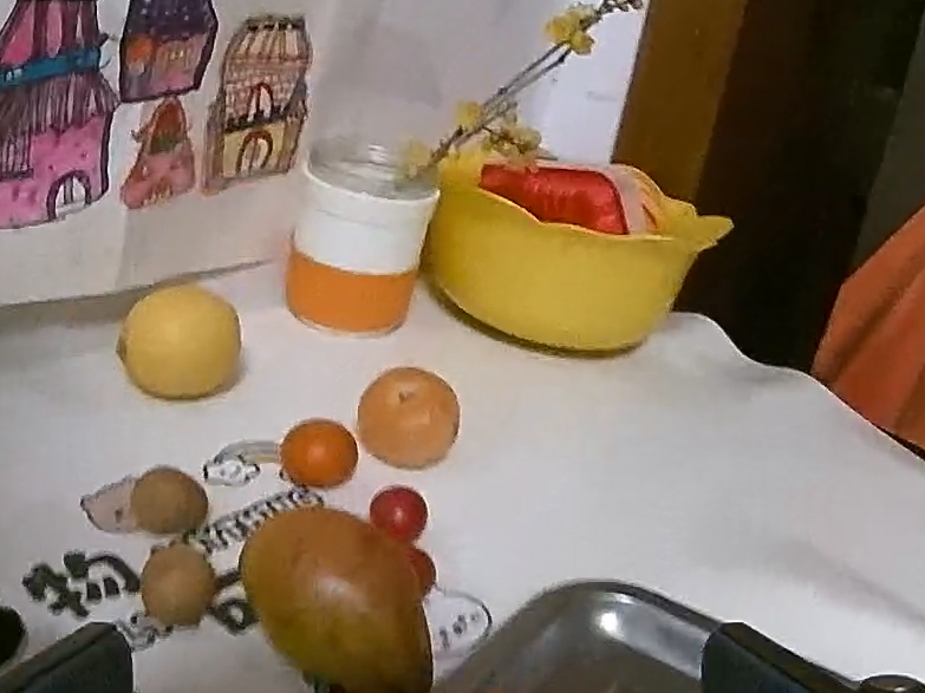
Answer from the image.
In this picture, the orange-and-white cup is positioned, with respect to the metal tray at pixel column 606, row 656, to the left.
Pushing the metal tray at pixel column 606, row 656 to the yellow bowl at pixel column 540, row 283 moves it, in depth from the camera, farther
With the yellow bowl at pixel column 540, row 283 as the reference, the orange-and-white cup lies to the left in the picture.
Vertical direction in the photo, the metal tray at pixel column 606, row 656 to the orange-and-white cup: up.
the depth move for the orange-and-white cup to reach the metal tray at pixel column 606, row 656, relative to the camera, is closer
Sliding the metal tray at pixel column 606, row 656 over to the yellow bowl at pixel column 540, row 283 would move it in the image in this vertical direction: up.
